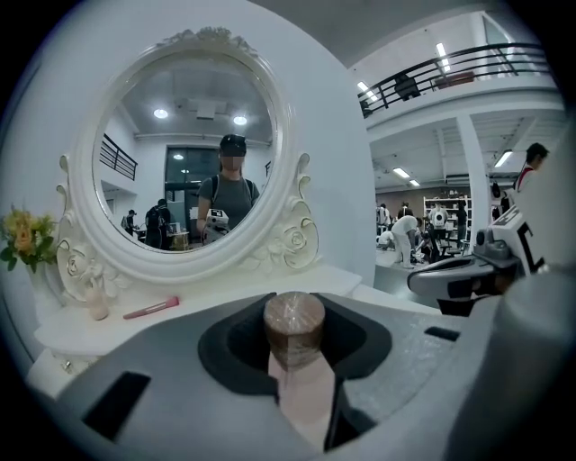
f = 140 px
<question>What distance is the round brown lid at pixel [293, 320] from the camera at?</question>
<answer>2.5 in</answer>
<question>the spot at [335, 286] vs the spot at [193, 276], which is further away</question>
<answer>the spot at [335, 286]</answer>
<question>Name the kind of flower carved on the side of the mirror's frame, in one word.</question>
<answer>Rose</answer>
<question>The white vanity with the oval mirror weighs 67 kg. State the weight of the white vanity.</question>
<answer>67 kg</answer>
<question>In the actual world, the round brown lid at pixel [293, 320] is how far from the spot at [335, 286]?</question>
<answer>9.9 in</answer>
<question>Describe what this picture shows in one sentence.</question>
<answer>A wrist or hand-held gripper camera view shows a small round-topped brown object held in front of a white vanity with an ornate oval mirror, with people working in a large room in the background.</answer>
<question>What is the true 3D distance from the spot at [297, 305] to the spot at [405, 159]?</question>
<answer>191.3 in</answer>
